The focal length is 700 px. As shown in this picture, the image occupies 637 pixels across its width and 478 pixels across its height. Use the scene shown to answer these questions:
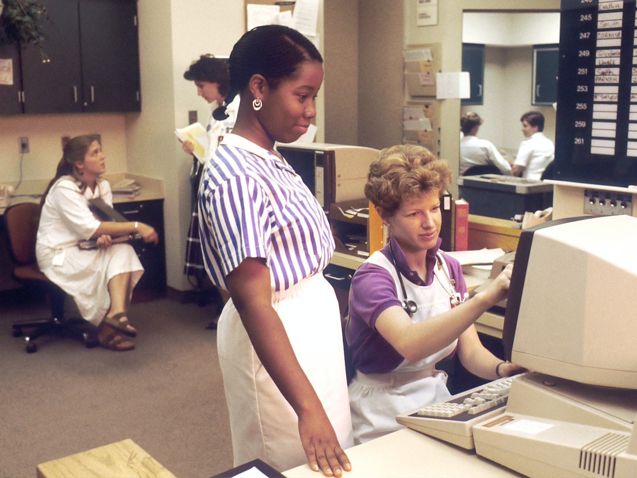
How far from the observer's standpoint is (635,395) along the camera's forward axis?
1.11m

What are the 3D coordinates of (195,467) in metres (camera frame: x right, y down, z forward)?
(-0.48, 0.90, 2.76)

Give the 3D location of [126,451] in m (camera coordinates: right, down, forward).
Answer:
(-0.44, 0.49, 1.62)

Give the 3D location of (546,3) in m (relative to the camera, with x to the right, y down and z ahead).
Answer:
(1.90, -1.95, 5.76)

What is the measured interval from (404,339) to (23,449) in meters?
2.13

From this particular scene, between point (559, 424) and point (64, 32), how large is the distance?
452 cm

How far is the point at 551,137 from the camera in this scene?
8789 millimetres

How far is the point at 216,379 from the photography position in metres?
3.64

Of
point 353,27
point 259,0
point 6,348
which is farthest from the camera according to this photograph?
point 353,27

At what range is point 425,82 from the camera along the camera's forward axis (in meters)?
5.80

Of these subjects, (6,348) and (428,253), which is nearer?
(428,253)

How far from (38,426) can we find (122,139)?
2.88 metres

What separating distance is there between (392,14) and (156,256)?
292cm

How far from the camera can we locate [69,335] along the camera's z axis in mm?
4272

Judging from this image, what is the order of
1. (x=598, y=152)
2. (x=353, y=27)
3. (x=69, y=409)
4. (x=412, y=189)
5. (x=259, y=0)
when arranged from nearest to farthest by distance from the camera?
(x=412, y=189), (x=598, y=152), (x=69, y=409), (x=259, y=0), (x=353, y=27)

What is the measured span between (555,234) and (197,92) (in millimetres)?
4057

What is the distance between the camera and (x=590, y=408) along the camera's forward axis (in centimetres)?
110

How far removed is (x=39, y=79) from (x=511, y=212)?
334 centimetres

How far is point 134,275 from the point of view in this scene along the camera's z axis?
13.9 feet

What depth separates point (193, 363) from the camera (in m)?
3.87

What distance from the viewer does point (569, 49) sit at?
7.56 ft
